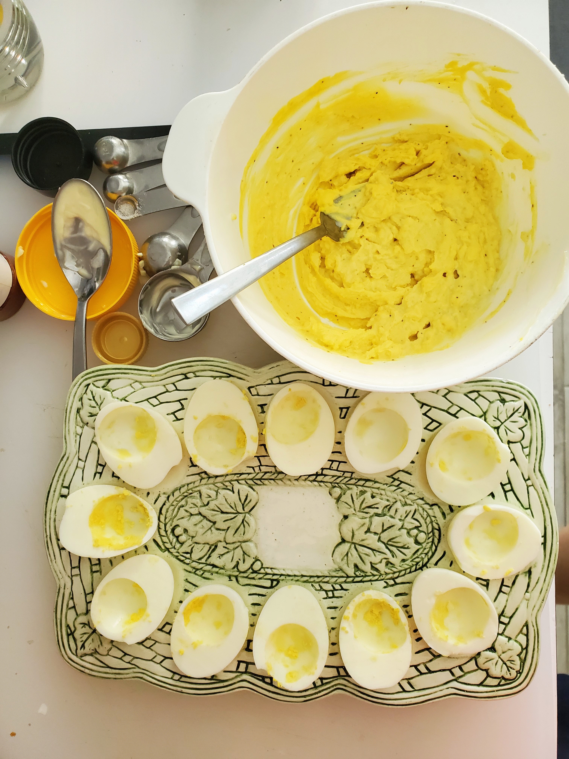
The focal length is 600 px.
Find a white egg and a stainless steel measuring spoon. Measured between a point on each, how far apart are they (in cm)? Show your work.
White egg: pixel (291, 638), depth ≈ 34.1 cm
Stainless steel measuring spoon: pixel (173, 288), depth ≈ 35.3 cm
Gap in the image plane ≈ 21.3 cm
Depth gap = 35.3 - 34.1 = 1.2 cm
Distance = sqrt(gap in the image plane^2 + depth gap^2) = sqrt(21.3^2 + 1.2^2) = 21.3 cm
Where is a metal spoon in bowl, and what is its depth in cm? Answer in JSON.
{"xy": [80, 250], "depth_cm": 34.7}
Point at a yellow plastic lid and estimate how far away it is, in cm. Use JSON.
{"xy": [53, 278], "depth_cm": 36.3}
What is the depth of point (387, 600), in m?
0.329
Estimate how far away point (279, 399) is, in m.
0.331
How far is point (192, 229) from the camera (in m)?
0.355
